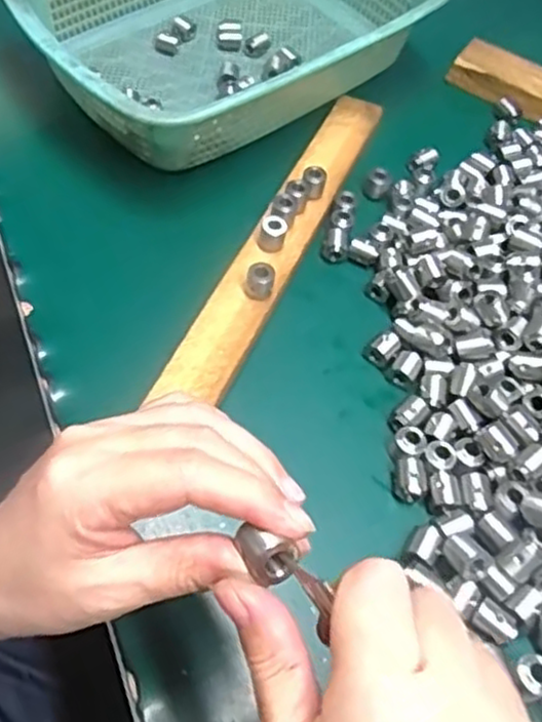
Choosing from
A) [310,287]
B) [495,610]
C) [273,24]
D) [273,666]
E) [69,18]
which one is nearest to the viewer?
[273,666]

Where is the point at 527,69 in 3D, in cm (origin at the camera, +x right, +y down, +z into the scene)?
(20.5, -23.5, 57.7)

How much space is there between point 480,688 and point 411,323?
23.8 cm

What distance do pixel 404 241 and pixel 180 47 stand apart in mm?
263

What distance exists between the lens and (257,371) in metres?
0.41

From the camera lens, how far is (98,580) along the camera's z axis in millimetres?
243

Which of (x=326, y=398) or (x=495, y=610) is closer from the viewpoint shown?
(x=495, y=610)

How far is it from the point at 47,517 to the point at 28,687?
0.29m

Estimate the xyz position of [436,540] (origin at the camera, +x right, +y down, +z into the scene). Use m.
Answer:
(0.078, 0.085, 0.369)

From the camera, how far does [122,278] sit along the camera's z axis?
1.00m

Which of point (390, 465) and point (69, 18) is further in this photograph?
point (69, 18)

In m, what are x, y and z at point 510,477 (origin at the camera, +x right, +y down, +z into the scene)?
(0.119, 0.056, 0.384)

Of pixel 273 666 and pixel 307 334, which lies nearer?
pixel 273 666

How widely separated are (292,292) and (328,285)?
0.03 meters

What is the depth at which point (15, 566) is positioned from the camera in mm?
244

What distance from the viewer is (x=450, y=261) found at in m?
0.45

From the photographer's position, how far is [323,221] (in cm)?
47.0

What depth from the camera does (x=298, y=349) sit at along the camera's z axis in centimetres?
42.6

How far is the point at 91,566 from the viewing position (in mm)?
243

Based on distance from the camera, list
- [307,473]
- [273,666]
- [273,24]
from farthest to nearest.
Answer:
1. [273,24]
2. [307,473]
3. [273,666]

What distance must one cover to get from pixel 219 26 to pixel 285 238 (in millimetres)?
250

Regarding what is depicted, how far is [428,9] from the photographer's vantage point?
50.1 cm

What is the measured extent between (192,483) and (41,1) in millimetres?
444
